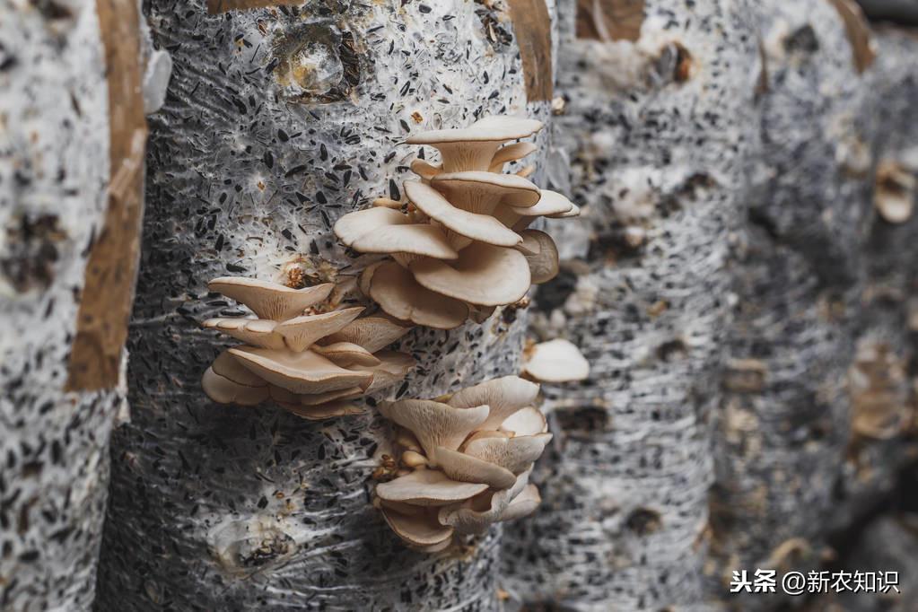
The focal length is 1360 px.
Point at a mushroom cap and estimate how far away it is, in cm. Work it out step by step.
Position in the image: (300, 371)
Opposite edges: (230, 353), (369, 383)
Size in the image = sqrt((369 - 230)**2 + (383 - 353)**2) = 142 px
Physical size ~ 6.8 cm
Distance from the camera = focal length * physical size / size in the image = 1360 * 6.8 / 142 = 65.1 cm
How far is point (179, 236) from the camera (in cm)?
71.6
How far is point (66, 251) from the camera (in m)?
0.59
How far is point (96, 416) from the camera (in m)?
0.63
